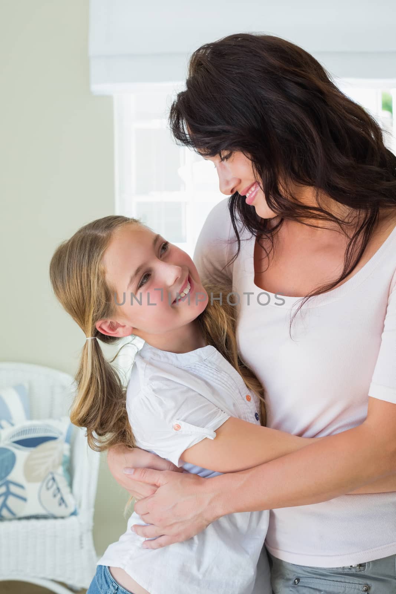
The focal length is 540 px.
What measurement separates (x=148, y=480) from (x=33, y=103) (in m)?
2.32

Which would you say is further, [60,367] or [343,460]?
[60,367]

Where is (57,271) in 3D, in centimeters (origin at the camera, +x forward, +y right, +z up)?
(133, -35, 6)

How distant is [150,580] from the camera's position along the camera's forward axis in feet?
3.52

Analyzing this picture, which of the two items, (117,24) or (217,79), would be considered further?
(117,24)

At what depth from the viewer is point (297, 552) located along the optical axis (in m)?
1.09

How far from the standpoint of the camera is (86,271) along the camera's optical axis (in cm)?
127

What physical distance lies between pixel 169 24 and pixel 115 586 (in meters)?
2.38

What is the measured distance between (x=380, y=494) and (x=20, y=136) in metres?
2.51

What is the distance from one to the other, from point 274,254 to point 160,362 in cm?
36

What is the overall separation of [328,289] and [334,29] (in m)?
1.99

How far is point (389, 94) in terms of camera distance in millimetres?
2934

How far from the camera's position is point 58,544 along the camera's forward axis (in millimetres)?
2291

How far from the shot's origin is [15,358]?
9.64 ft

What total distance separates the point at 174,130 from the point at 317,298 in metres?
0.47

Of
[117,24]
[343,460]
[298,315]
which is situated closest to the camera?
[343,460]

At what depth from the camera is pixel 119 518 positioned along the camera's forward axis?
2.99 m

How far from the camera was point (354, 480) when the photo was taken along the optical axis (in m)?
0.94

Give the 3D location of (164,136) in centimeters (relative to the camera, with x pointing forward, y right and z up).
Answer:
(287, -17, 84)

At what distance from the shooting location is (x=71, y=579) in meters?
2.31

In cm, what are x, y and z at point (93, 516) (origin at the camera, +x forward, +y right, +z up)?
(298, -57, -120)

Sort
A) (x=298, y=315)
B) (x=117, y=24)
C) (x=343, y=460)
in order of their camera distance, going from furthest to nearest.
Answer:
(x=117, y=24) > (x=298, y=315) > (x=343, y=460)
